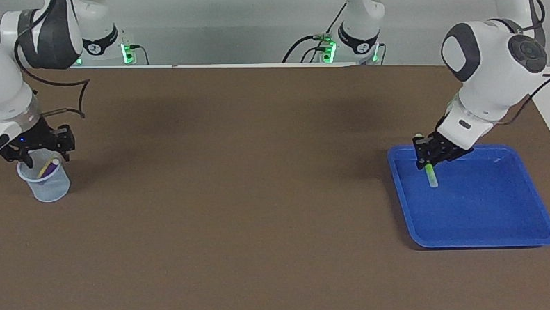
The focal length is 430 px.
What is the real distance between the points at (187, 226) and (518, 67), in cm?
68.6
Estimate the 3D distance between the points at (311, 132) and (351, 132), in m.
0.103
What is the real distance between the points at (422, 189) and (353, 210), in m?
0.176
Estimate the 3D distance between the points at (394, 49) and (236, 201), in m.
1.443
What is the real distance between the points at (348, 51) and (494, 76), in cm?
66.7
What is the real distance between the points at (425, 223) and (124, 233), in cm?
67.2
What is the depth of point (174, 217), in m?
0.964
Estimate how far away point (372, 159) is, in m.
1.061
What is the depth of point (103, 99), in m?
1.167
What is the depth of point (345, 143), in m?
1.095
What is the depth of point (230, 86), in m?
1.205
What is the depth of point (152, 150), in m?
1.071
